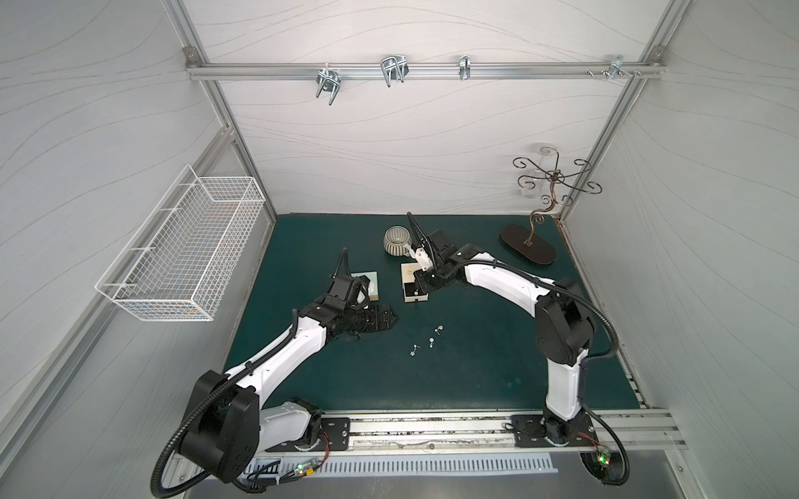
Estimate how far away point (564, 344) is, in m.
0.508
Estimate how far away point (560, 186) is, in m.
0.902
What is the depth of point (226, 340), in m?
0.904
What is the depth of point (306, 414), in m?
0.629
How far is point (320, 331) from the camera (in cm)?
57.0
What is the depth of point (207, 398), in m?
0.391
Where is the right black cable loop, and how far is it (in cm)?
(591, 412), 67.3 cm
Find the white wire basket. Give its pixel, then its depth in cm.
(183, 261), 69.8 cm
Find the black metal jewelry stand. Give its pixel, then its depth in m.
(538, 250), 1.126 m
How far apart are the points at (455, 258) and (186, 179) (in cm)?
69.5
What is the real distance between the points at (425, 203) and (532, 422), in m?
0.794
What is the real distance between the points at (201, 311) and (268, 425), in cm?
24.9
